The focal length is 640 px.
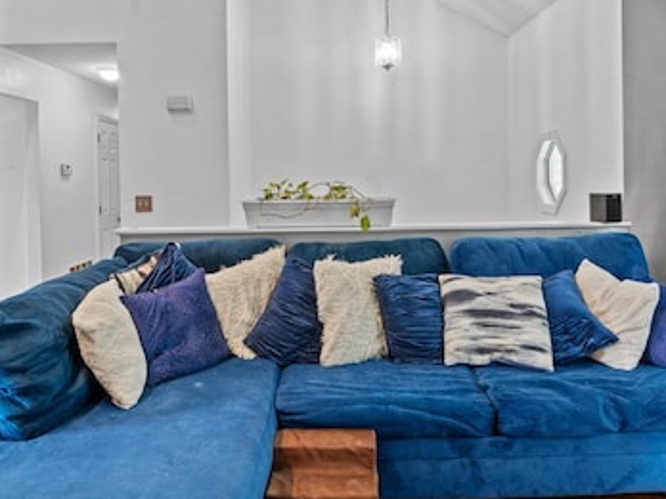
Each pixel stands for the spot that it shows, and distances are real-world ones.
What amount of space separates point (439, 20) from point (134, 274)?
4.08m

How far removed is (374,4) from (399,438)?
4250mm

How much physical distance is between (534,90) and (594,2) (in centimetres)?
129

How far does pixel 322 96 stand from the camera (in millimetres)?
5603

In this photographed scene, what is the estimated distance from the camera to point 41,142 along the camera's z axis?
16.4 feet

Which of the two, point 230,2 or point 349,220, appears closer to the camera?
point 349,220

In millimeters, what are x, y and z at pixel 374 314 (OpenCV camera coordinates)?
(178, 272, 2798)

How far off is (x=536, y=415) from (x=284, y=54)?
4115 millimetres

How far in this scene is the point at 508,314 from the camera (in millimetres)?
2705

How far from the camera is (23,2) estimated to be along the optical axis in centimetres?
420

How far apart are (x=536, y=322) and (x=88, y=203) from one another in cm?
452

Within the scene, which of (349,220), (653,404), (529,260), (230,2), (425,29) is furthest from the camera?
(425,29)

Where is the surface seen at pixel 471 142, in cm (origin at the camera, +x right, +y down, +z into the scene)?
(125, -98, 572)

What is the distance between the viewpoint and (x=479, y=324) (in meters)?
2.70

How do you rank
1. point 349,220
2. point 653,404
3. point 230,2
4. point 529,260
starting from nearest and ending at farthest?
point 653,404 < point 529,260 < point 349,220 < point 230,2

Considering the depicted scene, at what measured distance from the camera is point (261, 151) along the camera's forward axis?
5.64 metres

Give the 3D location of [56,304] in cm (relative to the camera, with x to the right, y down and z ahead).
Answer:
(-93, 18, 219)

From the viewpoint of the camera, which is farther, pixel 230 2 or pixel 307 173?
pixel 307 173

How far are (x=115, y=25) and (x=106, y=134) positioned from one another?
7.73 feet

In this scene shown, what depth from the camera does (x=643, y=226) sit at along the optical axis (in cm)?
342

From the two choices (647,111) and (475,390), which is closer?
(475,390)

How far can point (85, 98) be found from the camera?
19.1ft

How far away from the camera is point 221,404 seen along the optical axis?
217 cm
